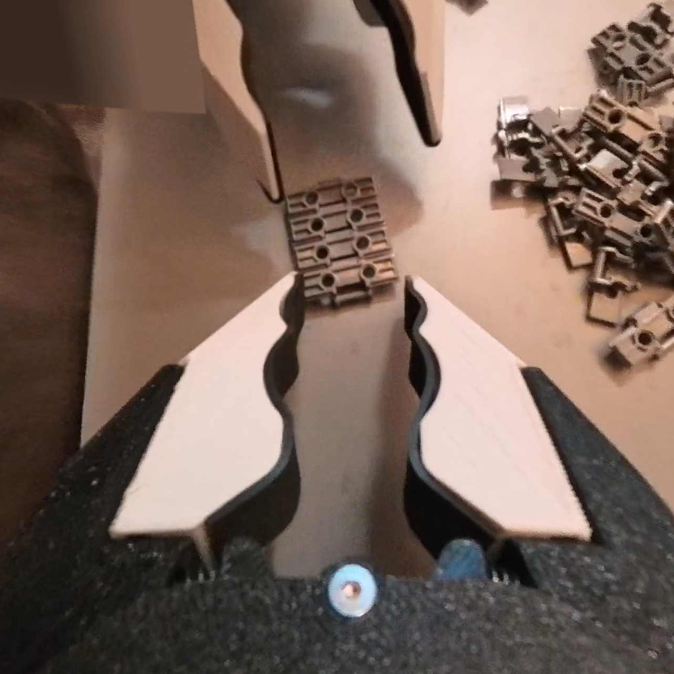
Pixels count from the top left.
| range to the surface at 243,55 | 12.7 cm |
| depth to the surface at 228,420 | 8.3 cm |
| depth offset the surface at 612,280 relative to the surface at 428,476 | 7.5 cm |
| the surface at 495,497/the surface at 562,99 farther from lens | the surface at 562,99 |
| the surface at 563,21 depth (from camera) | 18.1 cm |
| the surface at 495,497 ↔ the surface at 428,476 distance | 1.1 cm |
